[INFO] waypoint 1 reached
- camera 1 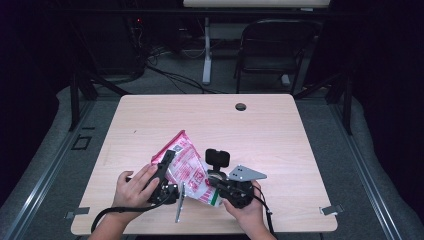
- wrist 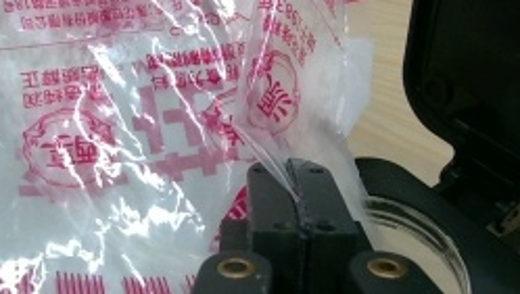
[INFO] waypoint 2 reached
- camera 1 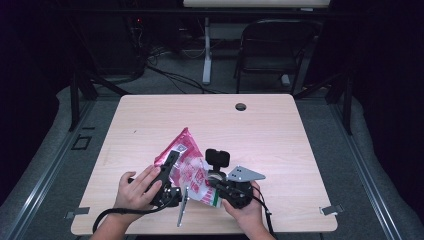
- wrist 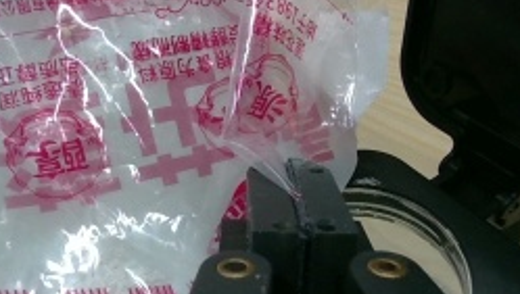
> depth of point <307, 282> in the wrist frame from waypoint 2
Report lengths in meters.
about 0.08 m
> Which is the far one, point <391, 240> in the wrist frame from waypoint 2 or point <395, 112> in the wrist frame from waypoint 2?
point <395, 112> in the wrist frame from waypoint 2
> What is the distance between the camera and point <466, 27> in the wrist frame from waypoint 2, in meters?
about 0.12 m
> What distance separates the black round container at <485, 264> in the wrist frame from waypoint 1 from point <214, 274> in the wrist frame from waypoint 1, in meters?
about 0.08 m
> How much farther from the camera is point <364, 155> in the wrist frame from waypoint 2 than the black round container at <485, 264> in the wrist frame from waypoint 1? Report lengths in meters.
0.02 m
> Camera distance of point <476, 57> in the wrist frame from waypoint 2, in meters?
about 0.12 m
